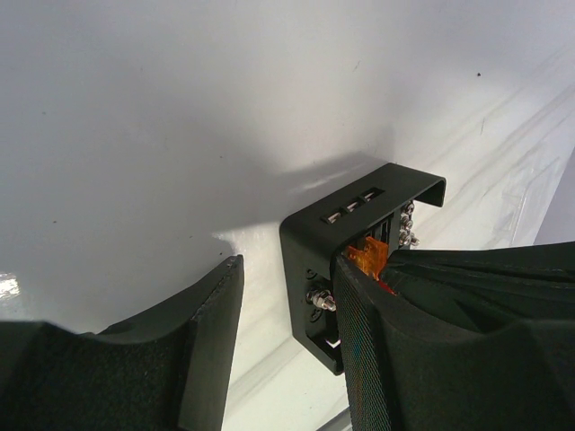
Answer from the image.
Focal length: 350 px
Input: How far from the camera would you say the spot at (x=381, y=127) is?
1) 38 cm
2) 18 cm
3) 9 cm
Output: 2
Input: How far does the spot at (x=293, y=26) lie from the point of view of this shot?
1) 18 cm
2) 26 cm
3) 38 cm
4) 13 cm
Output: 4
Input: The spot at (x=101, y=80) to the spot at (x=116, y=210), how far?
1) 8 cm
2) 4 cm
3) 17 cm
Output: 2
Input: Say the depth of the spot at (x=431, y=83).
1) 20 cm
2) 36 cm
Output: 1
Input: is the camera less than 3 cm away from the spot at (x=184, y=385)
1) Yes
2) No
Output: 2
Input: Find the distance between the spot at (x=509, y=32) and the camera.
1) 38 cm
2) 15 cm
3) 24 cm
4) 9 cm
Output: 3
Input: I'd like the distance from the camera to the spot at (x=116, y=210).
1) 22 cm
2) 45 cm
3) 11 cm
Output: 3
Input: From where this photo was taken, how far away is the spot at (x=101, y=80)?
1) 17 cm
2) 9 cm
Output: 2
